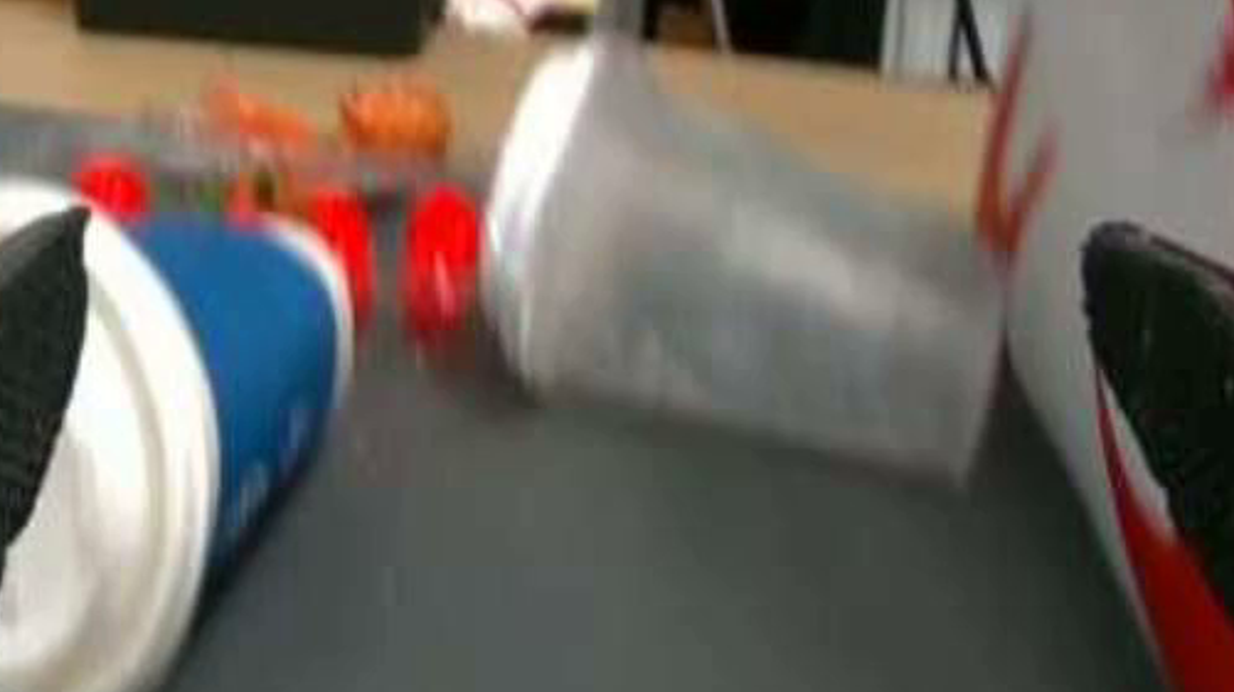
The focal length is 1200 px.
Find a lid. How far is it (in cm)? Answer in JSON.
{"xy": [94, 607], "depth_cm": 24.8}
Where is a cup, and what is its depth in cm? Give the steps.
Position in the image: (676, 269)
Edge pixels: (488, 199), (1002, 306)
Span in pixels = sqrt((1002 - 488)**2 + (306 - 199)**2) = 525 px
Real span ~ 15.5 cm
Distance = focal length * real span / span in pixels = 1200 * 15.5 / 525 = 35.4 cm
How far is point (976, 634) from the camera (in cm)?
31.3
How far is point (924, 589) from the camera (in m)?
0.327
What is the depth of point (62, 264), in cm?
11.3
